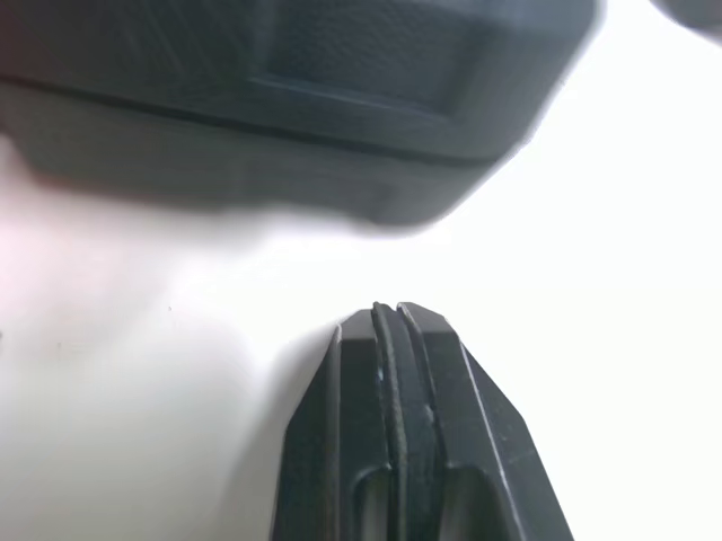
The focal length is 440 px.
Input: What's the range from the camera to the point at (220, 280) in mm?
Output: about 98 millimeters
Input: How far is the point at (186, 115) from the point at (167, 342) in mm?
Output: about 44 millimeters
Input: Is the point at (167, 342) or is the point at (352, 45) the farther one from the camera?
Output: the point at (167, 342)
Input: What's the depth of the point at (98, 104) in this frame in mm?
Output: about 71 millimeters
